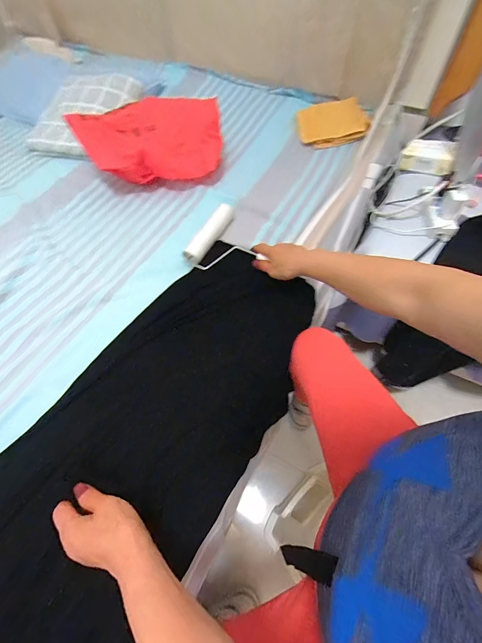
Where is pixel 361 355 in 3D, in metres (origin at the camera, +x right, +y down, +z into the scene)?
(0.431, 0.122, 1.005)

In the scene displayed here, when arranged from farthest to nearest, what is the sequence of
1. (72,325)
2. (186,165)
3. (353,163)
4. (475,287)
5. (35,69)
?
(35,69), (353,163), (186,165), (72,325), (475,287)

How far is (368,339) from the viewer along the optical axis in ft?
3.145

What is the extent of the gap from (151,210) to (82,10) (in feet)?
4.626

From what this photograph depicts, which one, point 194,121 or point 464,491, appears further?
point 194,121

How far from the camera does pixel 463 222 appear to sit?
0.723 metres

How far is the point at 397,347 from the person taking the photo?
0.852m

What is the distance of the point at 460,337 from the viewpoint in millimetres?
321

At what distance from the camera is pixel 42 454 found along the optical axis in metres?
0.440

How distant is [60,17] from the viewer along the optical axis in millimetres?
1349

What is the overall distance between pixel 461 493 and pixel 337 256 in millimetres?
321

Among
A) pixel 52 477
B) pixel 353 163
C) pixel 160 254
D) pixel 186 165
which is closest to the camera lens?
pixel 52 477

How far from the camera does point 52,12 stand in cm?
133.8

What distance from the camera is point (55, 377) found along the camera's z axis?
0.509 metres

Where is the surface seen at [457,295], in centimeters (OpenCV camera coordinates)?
(25.0, -2.9, 32.2)

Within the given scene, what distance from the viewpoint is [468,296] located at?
0.315 meters

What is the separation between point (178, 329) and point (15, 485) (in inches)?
13.55

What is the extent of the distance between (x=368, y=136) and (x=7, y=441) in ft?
3.429

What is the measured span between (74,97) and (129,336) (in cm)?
84.8

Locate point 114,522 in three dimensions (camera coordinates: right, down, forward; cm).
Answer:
(-13.6, 21.6, 30.1)

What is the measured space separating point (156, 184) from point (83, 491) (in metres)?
0.702

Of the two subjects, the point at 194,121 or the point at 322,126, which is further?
the point at 322,126

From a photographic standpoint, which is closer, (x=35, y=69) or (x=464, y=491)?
(x=464, y=491)
